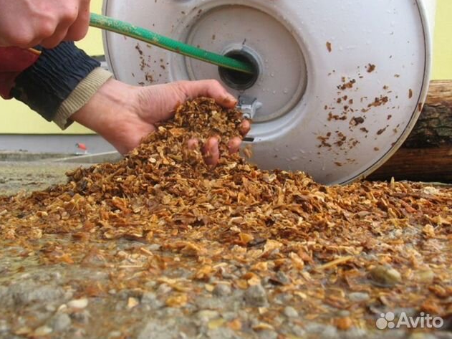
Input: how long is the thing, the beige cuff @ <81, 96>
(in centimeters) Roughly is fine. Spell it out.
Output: nine centimetres
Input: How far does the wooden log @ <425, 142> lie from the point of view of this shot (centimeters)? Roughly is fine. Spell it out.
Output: one hundred nineteen centimetres
